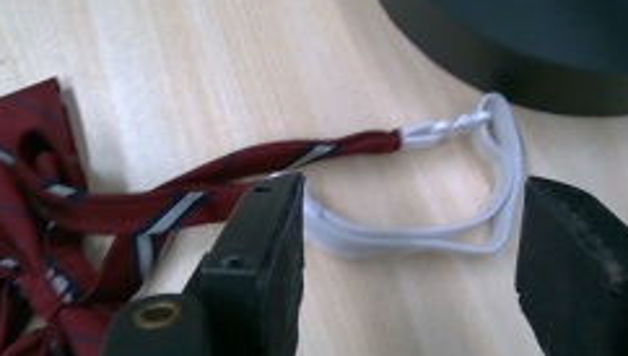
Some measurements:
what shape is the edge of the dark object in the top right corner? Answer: Curved, like part of a circle
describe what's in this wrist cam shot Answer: A striped dark red fabric bow with a whitish elastic loop lies on a light wood-grain surface, with black gripper fingers at the bottom and part of a dark round object at the top right.
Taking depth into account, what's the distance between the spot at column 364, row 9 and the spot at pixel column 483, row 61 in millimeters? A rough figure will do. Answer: 48
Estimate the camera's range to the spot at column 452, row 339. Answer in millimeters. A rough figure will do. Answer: 157
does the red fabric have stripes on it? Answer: Yes, it does
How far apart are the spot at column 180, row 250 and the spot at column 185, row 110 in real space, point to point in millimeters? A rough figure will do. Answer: 45
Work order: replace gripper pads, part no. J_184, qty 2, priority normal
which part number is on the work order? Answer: The part number is J_184.
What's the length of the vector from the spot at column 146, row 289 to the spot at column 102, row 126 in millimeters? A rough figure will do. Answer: 54
